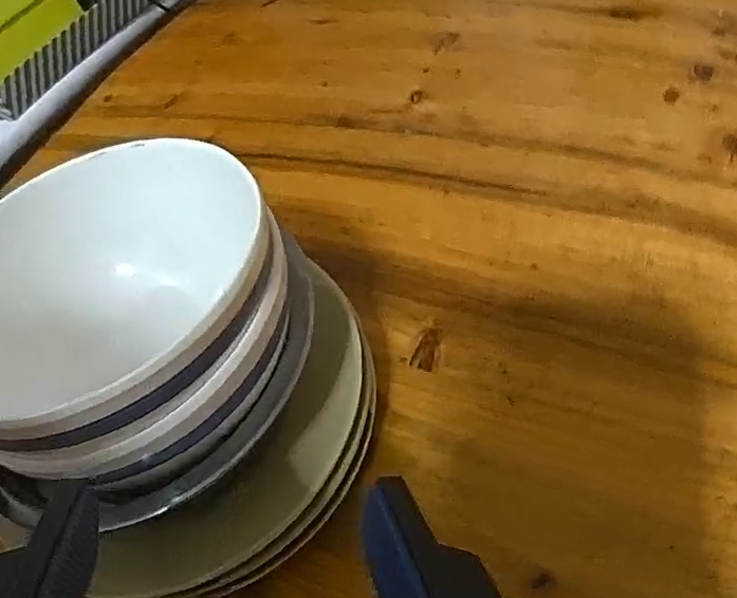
Depth estimate for point (83, 20), please. Use a full sentence.
Point (83, 20) lies at roughly 51.7 cm from the camera.

What distance separates point (523, 85) from point (154, 494)? Use a full sentence.
Going straight from point (523, 85) to point (154, 494) covers 28.6 cm.

Tell me how far into the scene point (133, 549) sits, measured from the camera. Use a full sentence.
Point (133, 549) is at a depth of 17.2 cm.

Point (247, 43) is how far from the camera? Use a full sentence.
The distance from the camera to point (247, 43) comes out to 44.9 cm.

Along the viewing direction, how far away is point (300, 303)? Use a full sentence.
The depth of point (300, 303) is 18.2 cm.

